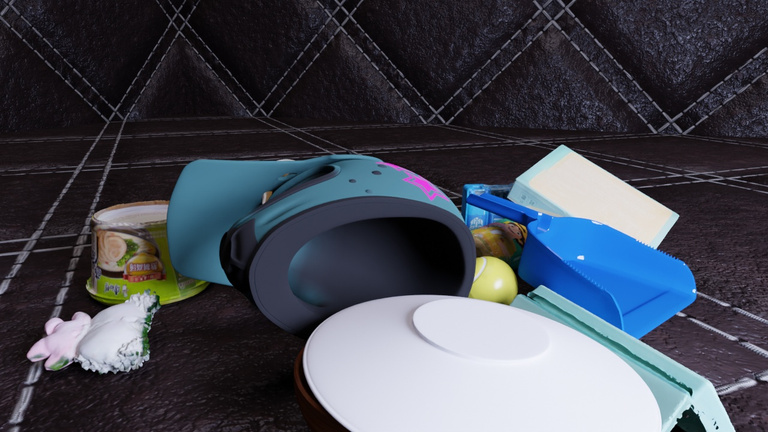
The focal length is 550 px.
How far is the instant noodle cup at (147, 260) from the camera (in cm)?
66.7
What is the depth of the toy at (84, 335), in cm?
51.0
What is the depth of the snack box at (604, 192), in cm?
76.3
